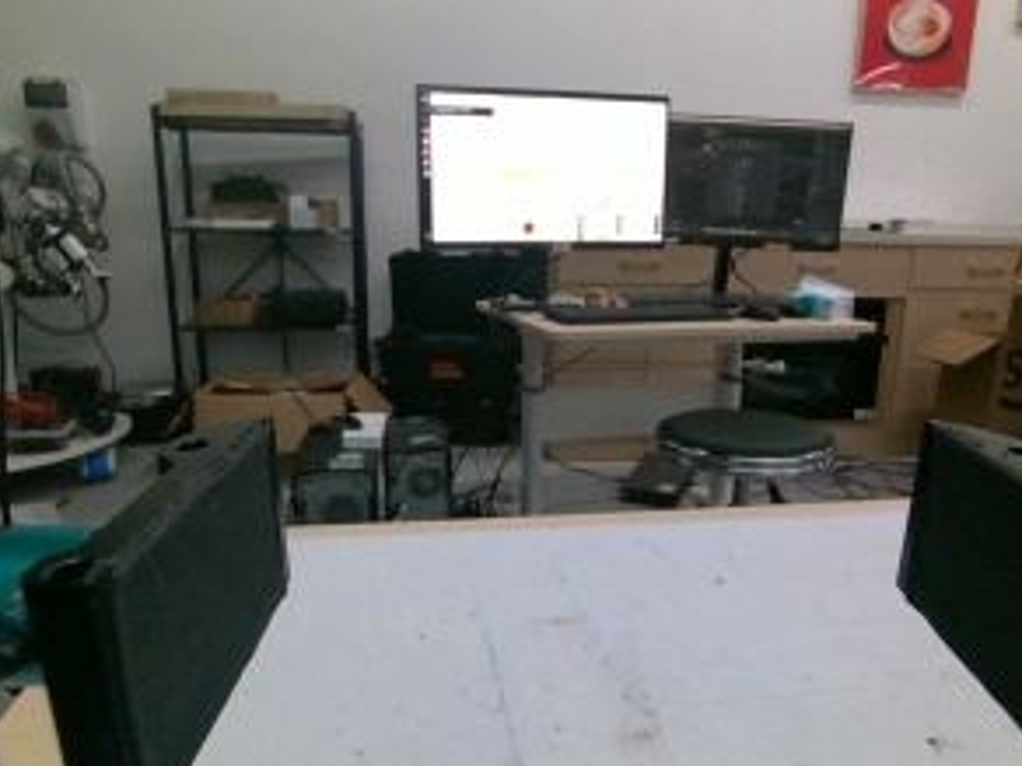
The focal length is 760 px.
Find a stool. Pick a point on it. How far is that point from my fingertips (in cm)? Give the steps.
Where the fingertips would meet: at (587, 462), depth ≈ 11.2 cm
Stool: at (747, 445), depth ≈ 128.6 cm
Forward = object depth - fingertip depth = 128.6 - 11.2 = 117.4 cm
Right of the fingertips ≈ 38.4 cm
Down from the fingertips ≈ 4.1 cm
Total distance = √(forward² + right² + down²) = √(117.4² + 38.4² + 4.1²) = 123.6 cm
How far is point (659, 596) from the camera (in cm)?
41.8
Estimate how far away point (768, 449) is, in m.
1.28
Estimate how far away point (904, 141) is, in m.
3.19
